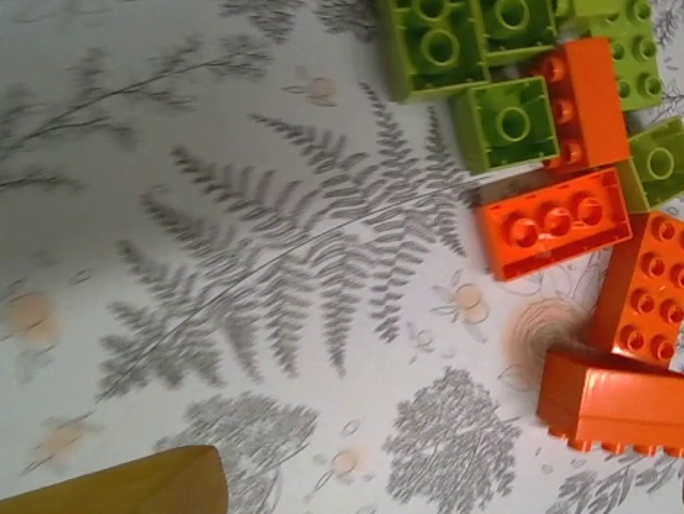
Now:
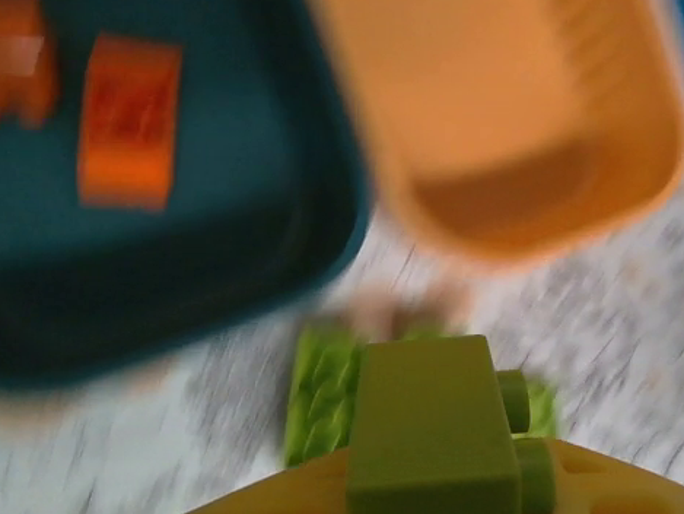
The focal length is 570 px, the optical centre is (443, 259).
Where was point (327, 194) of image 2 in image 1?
out of view
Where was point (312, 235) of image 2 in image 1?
out of view
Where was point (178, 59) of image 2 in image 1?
out of view
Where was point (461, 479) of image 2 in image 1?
moved
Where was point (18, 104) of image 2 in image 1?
out of view
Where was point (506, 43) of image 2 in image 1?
out of view
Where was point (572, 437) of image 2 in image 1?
[666, 44]
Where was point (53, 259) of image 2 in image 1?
out of view
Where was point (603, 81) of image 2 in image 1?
out of view
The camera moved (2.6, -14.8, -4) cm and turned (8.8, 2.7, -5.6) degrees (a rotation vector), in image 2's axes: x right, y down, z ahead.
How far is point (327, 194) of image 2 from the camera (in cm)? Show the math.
Match in image 1: out of view, so can't triangulate
Depth ~ 25.7 cm
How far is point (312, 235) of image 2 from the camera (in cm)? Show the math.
Match in image 1: out of view, so can't triangulate
Depth ~ 26.3 cm
